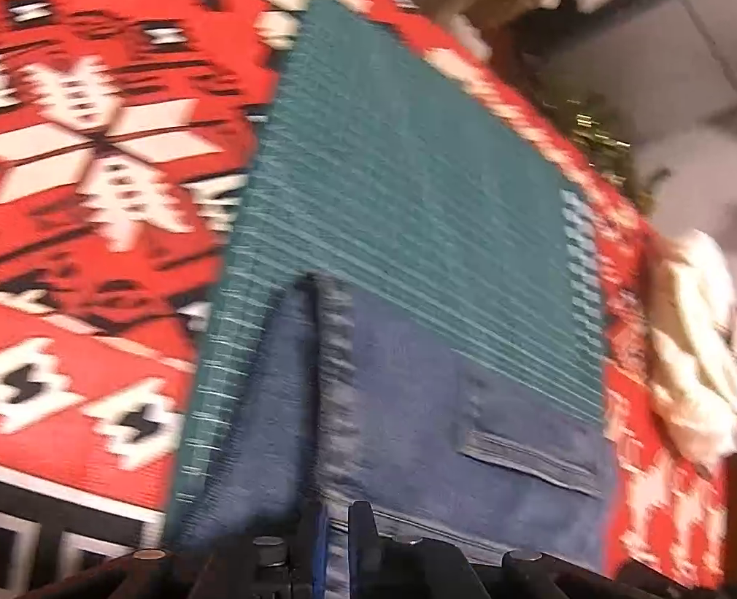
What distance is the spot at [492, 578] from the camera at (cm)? 9.3 cm
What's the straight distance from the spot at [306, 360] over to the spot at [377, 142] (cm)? 14.9 cm
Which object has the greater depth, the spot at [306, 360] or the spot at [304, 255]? the spot at [304, 255]
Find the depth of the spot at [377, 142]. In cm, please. 29.7 cm
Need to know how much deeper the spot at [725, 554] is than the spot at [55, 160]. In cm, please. 61.0 cm
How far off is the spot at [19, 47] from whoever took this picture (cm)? 18.1 cm
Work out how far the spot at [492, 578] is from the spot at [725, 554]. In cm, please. 104.6 cm
